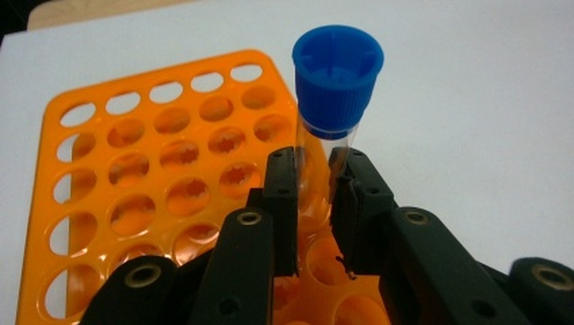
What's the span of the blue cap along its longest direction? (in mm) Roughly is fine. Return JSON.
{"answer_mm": 20}
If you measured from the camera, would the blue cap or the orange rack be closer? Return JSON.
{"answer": "blue cap"}
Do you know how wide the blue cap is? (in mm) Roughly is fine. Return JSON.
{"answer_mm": 13}
